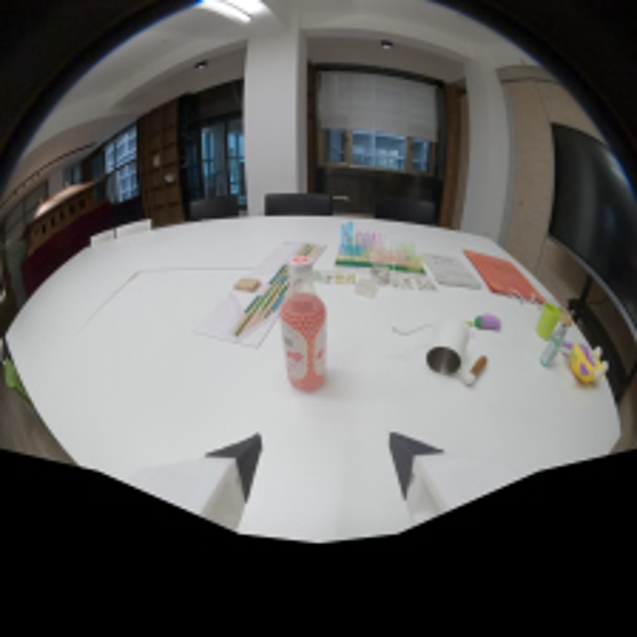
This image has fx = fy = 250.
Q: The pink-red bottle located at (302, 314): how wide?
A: around 5.7 centimeters
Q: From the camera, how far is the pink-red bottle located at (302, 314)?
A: around 31.8 centimeters
